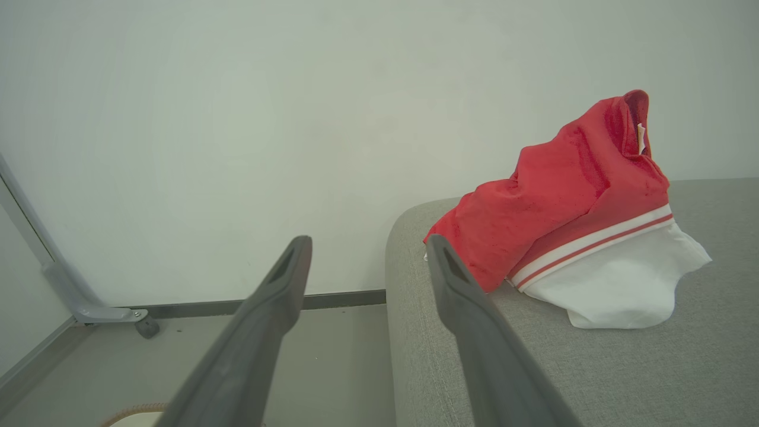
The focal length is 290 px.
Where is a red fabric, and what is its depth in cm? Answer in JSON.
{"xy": [583, 184], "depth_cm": 26.8}
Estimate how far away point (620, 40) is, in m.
0.515
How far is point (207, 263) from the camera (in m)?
0.761
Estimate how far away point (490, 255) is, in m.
0.303
